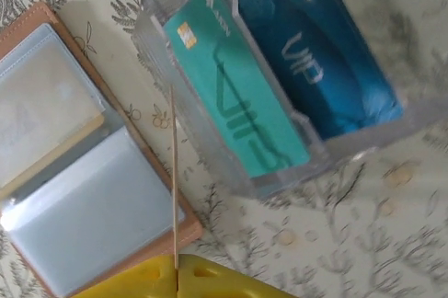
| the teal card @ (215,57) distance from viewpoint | 16.2 cm |
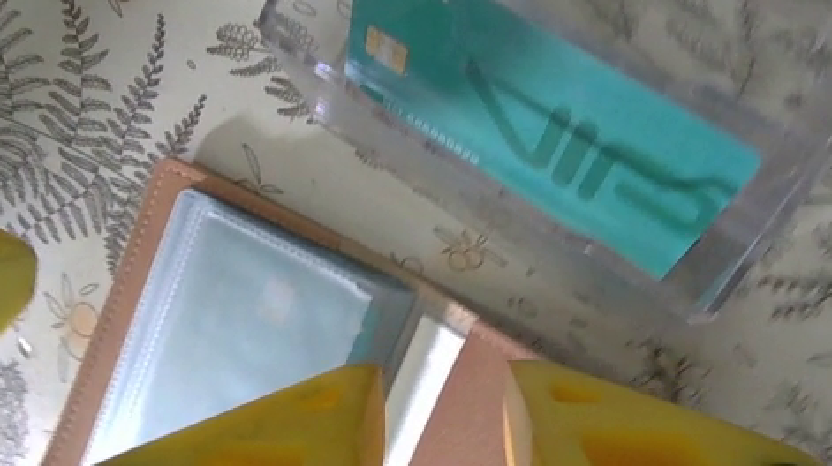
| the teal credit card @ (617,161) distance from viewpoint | 13.2 cm |
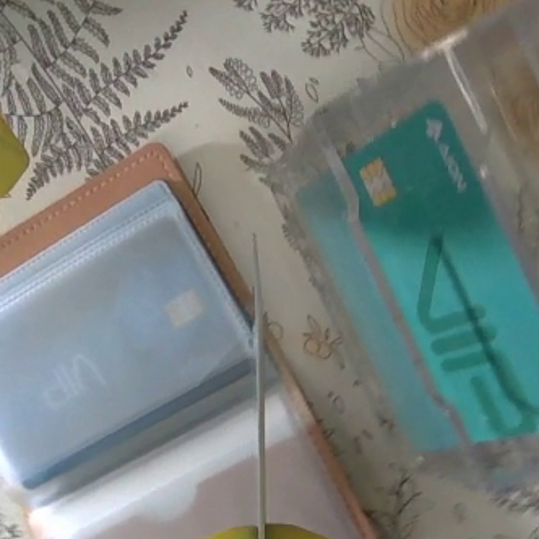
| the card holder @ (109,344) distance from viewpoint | 19.5 cm |
